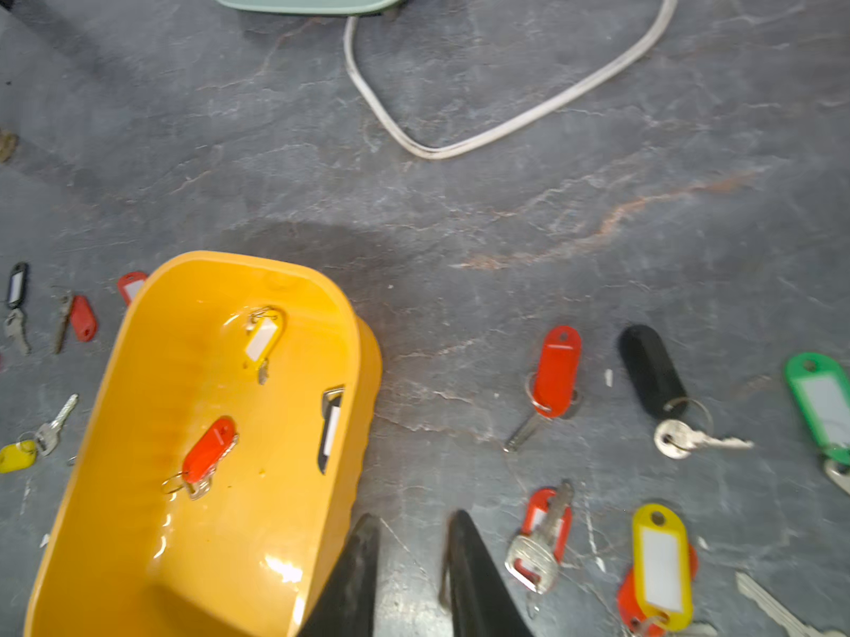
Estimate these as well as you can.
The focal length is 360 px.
If you kept only the pixel columns with index above width / 2, would the yellow tag near 659,532 still be visible?
yes
Would shoving the yellow tag near 659,532 rightward bring it closer to the middle of the picture?
no
Suppose a toy car drives from the red-tagged key near 631,613 straight to the photo's left side. Does it have to cross the middle of the photo?
yes
